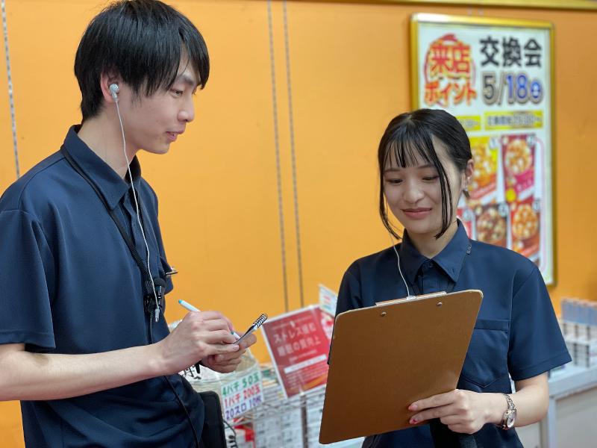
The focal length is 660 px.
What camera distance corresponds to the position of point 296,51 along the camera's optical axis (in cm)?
258

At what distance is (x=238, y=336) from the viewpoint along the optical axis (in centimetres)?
130

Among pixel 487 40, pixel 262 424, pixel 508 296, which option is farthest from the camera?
pixel 487 40

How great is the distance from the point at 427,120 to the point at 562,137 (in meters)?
2.19

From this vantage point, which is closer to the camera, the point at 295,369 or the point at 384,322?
the point at 384,322

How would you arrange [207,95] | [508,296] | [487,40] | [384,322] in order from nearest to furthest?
[384,322], [508,296], [207,95], [487,40]

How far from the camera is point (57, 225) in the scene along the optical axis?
3.66 ft

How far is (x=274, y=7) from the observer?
251cm

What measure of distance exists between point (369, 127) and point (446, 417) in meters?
1.72

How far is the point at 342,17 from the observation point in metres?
2.67

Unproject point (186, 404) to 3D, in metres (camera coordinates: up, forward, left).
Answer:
(-0.37, 1.35, 0.23)

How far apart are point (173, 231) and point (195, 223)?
9cm

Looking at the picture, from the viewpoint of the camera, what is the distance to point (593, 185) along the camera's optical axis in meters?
3.49

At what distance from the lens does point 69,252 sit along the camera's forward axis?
3.73ft

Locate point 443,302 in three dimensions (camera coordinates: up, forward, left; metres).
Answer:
(-0.13, 1.13, -0.25)

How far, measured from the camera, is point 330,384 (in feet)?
3.83

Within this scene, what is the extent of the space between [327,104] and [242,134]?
0.41 m

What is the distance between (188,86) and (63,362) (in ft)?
1.81

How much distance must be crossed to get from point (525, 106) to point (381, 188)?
1941 millimetres

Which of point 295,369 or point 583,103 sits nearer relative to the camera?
point 295,369

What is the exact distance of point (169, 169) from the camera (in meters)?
2.33

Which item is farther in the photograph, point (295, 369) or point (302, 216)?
point (302, 216)

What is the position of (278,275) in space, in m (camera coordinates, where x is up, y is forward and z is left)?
(-0.21, 2.62, 0.08)
